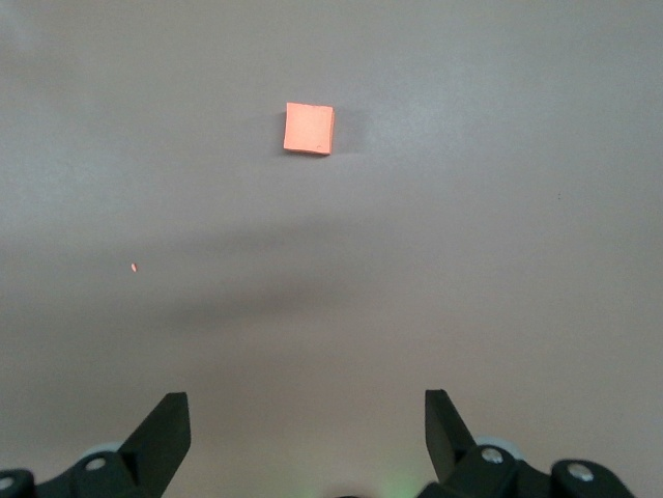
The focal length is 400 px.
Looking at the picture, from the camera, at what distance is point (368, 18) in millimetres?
558

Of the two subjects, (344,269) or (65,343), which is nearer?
(344,269)

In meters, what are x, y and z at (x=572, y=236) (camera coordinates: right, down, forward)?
(0.364, -0.022, 0.608)

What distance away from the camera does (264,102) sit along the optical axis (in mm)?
586

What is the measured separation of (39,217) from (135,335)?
240 mm

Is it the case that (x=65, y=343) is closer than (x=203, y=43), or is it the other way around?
(x=203, y=43)

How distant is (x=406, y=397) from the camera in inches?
26.51

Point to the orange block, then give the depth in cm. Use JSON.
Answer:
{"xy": [309, 127], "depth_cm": 54.5}

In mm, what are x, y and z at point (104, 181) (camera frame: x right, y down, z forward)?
(-357, -108, 617)

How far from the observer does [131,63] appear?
581mm

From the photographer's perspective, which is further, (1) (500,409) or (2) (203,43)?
(1) (500,409)

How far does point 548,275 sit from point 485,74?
1.044 feet

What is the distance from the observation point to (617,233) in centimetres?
60.5

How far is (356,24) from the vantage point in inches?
22.05

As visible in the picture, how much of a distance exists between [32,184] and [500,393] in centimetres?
82.7

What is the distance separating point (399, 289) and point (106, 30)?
57.9cm

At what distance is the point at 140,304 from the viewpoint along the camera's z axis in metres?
0.66

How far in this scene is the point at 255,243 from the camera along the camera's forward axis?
0.63 metres
